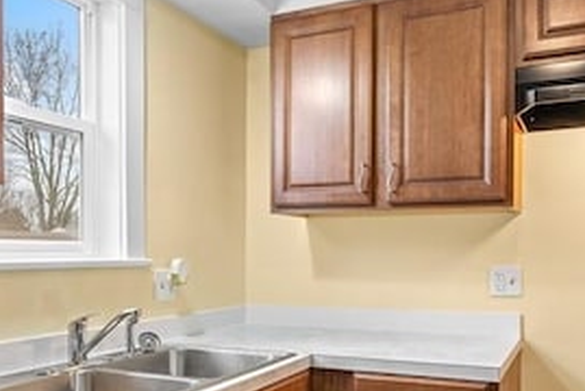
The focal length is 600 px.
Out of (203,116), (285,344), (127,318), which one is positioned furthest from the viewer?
(203,116)

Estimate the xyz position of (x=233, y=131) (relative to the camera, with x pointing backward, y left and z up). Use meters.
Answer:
(-2.76, 0.25, 0.27)

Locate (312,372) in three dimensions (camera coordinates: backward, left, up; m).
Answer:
(-1.88, -0.07, -0.57)

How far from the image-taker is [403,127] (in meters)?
2.16

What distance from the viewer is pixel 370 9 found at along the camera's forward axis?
2.27 m

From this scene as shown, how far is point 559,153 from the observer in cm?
219

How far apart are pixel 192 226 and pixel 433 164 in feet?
3.24

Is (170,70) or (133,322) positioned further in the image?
(170,70)

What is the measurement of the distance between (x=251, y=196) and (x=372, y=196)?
76 centimetres

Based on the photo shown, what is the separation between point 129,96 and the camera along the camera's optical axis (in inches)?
87.1

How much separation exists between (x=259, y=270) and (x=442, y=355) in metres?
1.10

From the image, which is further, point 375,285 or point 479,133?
point 375,285

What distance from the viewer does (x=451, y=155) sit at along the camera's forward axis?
2072 millimetres

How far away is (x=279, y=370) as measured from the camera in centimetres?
171

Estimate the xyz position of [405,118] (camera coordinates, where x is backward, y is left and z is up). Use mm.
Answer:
(-2158, -408, 265)

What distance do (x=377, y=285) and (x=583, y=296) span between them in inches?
31.1

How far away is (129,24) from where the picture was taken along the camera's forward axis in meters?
2.22

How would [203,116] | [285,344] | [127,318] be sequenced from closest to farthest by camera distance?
[127,318] → [285,344] → [203,116]

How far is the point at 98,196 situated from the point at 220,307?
0.72 m

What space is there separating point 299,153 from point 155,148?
534 millimetres

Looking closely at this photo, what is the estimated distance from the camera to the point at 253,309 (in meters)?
2.71

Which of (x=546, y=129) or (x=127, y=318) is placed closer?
(x=127, y=318)

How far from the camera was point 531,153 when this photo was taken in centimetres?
223
